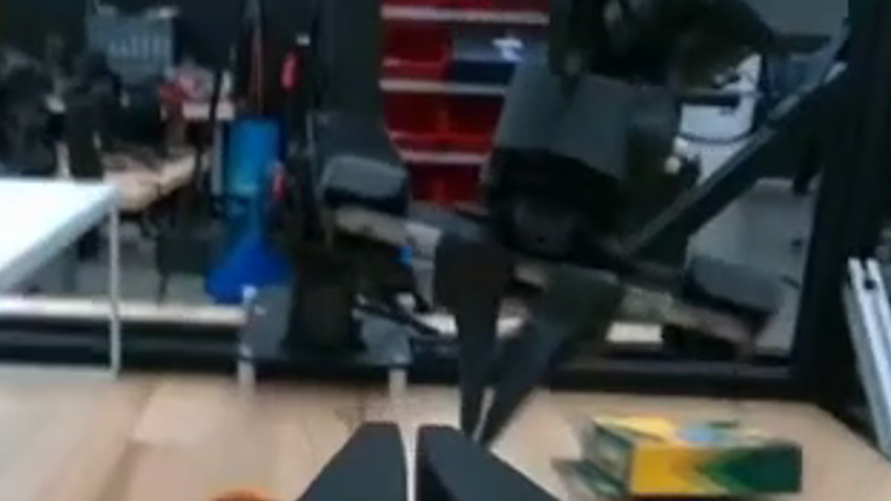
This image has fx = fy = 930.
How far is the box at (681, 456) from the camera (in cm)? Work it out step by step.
Actual size ≈ 11.4 cm
Endpoints: (583, 456), (800, 456)
Apparent size = 800 - 583 = 217 px
Distance = focal length * actual size / apparent size = 930 * 11.4 / 217 = 48.9 cm
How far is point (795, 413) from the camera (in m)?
0.654
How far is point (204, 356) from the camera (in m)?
0.676
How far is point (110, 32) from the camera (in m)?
3.697
